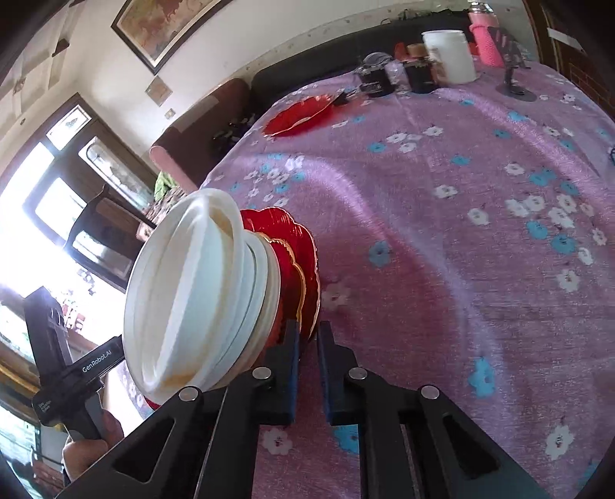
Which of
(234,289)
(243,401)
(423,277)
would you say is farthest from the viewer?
(423,277)

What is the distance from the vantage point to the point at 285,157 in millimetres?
316

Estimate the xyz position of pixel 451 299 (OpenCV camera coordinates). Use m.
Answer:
(0.095, 0.022, 0.128)

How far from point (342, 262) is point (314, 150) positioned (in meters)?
0.206

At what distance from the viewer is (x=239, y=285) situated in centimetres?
12.1

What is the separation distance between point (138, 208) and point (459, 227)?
343.8cm

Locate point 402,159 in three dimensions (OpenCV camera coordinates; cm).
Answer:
(10.5, -11.2, 21.5)

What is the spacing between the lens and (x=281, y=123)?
0.433 metres

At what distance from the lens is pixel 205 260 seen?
4.51 inches

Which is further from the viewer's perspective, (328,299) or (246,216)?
(246,216)

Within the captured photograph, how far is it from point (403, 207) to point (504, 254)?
93mm

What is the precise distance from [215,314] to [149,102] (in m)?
2.938

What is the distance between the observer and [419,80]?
26.9 cm

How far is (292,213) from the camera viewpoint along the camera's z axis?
256 mm

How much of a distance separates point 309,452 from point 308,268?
0.124 m

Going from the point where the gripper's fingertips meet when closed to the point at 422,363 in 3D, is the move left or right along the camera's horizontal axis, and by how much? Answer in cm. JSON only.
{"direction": "right", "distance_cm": 7.0}

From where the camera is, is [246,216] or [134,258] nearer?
[246,216]

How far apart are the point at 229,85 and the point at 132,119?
1700 mm

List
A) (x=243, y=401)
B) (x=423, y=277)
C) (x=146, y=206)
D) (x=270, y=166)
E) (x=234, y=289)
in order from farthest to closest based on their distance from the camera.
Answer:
1. (x=146, y=206)
2. (x=270, y=166)
3. (x=423, y=277)
4. (x=234, y=289)
5. (x=243, y=401)

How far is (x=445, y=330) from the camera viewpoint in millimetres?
121

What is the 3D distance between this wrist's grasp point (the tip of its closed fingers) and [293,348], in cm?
3.4

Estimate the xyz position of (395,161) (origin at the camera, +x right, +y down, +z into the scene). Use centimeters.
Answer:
(9.7, -10.8, 21.6)

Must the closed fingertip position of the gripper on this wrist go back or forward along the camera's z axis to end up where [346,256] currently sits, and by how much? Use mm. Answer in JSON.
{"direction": "forward", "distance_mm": 61}

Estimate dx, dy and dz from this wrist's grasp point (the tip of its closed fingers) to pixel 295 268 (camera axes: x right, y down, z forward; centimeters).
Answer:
(-0.6, -3.4, 2.6)

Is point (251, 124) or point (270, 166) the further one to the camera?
point (251, 124)

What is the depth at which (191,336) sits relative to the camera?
0.106 m

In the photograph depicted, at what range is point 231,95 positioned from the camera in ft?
4.440
